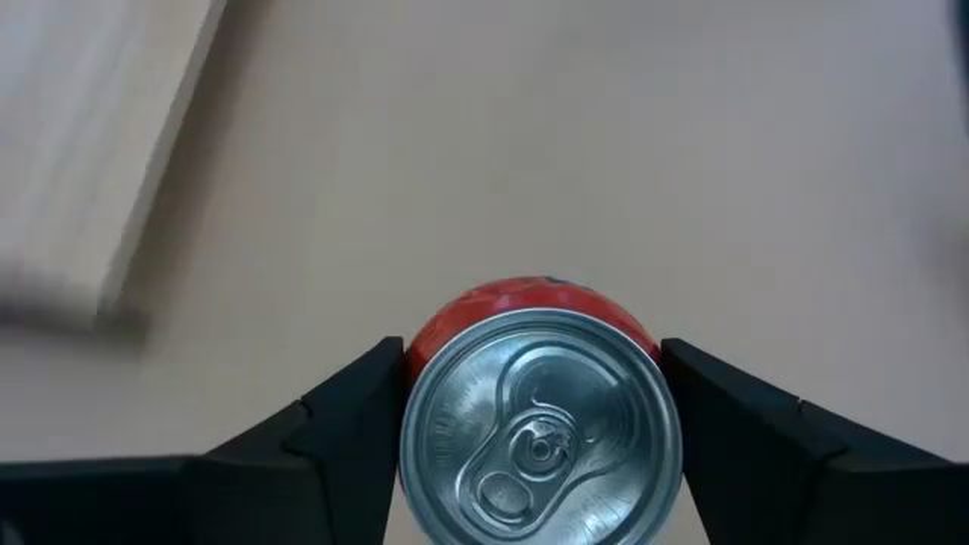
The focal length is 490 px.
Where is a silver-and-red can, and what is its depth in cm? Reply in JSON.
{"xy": [542, 445], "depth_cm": 9.7}
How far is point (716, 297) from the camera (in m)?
0.32
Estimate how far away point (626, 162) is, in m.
0.35
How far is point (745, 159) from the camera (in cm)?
35.9
